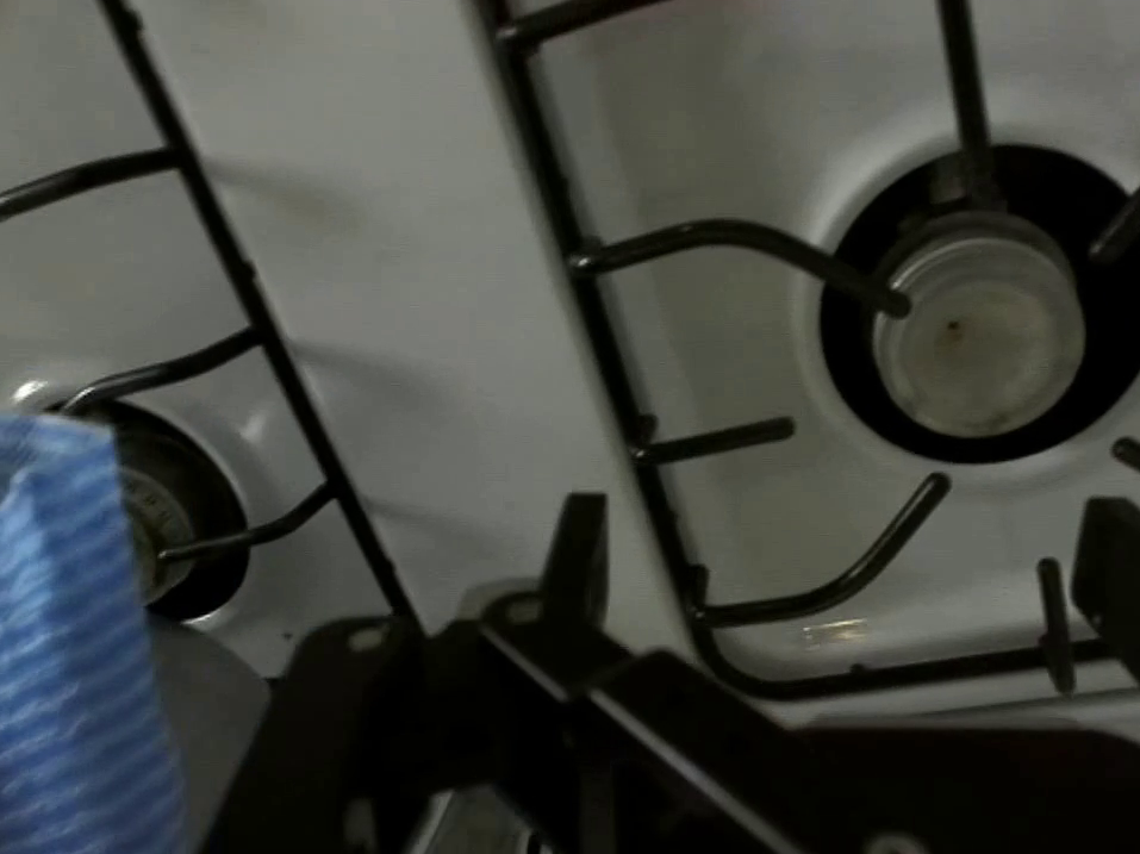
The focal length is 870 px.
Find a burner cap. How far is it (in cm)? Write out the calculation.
Pixel: (977, 357)
Endpoints: (978, 213), (978, 436)
Apparent span = 436 - 213 = 223 px
Real span ≈ 6.7 cm
Distance = focal length * real span / apparent span = 870 * 6.7 / 223 = 26.1 cm
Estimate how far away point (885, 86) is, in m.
0.25
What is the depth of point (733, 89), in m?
0.26
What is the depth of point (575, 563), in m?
0.13
